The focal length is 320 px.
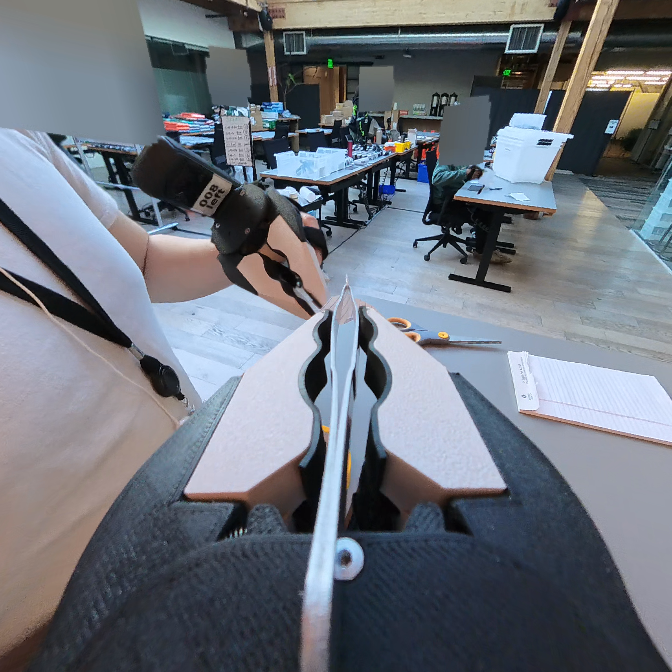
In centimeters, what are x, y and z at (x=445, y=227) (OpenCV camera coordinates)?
(119.9, -117.8, 336.7)

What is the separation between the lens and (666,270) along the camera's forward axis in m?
3.252

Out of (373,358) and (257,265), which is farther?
(257,265)

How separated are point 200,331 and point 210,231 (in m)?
2.105

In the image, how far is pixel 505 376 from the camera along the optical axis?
46.0 centimetres

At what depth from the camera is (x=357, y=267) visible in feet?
10.433

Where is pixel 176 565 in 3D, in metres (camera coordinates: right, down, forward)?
(-0.025, 0.036, 0.051)

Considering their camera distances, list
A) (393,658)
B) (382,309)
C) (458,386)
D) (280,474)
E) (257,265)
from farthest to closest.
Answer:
(382,309) → (257,265) → (458,386) → (280,474) → (393,658)

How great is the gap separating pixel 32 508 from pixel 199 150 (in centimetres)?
500.7

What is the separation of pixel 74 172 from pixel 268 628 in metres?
0.437

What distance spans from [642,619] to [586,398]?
0.250 m

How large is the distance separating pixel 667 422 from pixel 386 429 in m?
0.522

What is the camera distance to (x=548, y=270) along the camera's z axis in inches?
125.96

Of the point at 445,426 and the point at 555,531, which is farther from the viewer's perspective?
the point at 445,426

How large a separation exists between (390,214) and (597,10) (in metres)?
2.986

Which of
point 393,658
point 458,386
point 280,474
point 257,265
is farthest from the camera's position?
point 257,265

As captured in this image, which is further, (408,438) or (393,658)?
(408,438)

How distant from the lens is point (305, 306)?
0.262 metres

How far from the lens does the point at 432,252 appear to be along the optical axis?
3492 mm

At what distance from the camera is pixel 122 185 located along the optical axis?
3950 millimetres

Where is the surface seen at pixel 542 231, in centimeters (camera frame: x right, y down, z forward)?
(285.5, -144.5, 423.2)

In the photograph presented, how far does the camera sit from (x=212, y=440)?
0.076 m

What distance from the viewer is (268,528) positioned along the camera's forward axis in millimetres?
57
